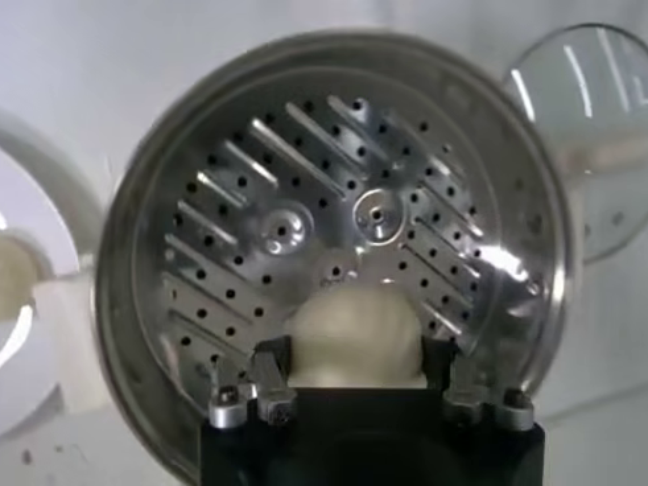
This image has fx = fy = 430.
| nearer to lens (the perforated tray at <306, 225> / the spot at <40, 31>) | The perforated tray at <306, 225>. |
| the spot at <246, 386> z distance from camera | 16.0 centimetres. |
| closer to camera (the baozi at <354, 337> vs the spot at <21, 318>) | The baozi at <354, 337>. |
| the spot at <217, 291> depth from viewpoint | 29.9 centimetres. |
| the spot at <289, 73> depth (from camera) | 27.5 centimetres. |
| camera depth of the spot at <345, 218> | 30.9 centimetres. |
